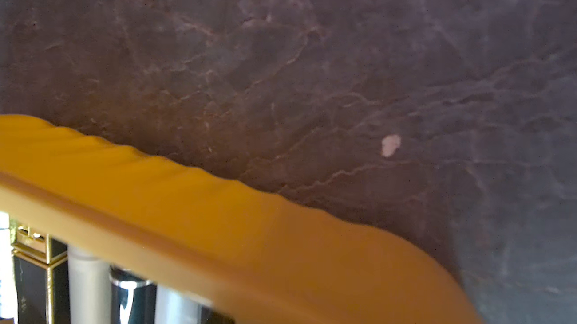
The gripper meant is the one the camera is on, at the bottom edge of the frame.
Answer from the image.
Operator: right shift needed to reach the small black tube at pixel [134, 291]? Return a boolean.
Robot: false
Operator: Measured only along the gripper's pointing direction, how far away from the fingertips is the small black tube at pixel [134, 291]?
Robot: 0.6 in
